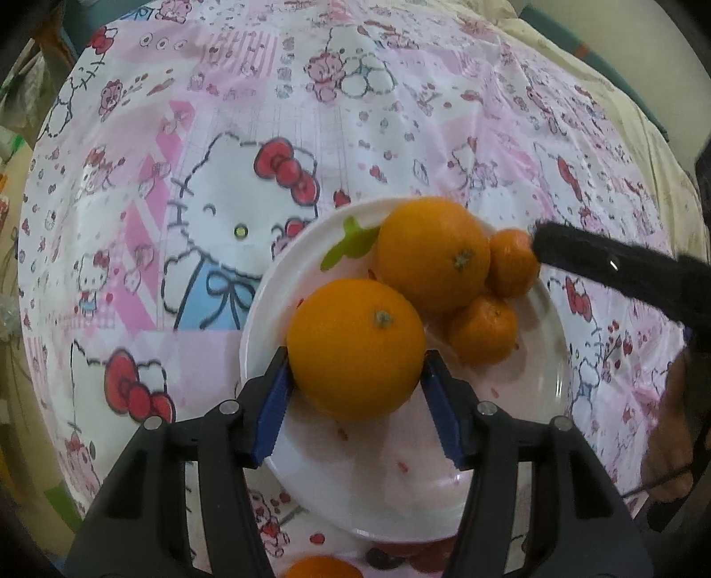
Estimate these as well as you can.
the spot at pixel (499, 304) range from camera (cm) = 14.2
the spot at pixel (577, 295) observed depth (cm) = 18.5
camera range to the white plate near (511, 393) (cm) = 15.3
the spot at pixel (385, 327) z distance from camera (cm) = 9.8
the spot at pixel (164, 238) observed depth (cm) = 12.1
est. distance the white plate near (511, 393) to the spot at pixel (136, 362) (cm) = 22.2
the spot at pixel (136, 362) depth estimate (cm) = 9.8
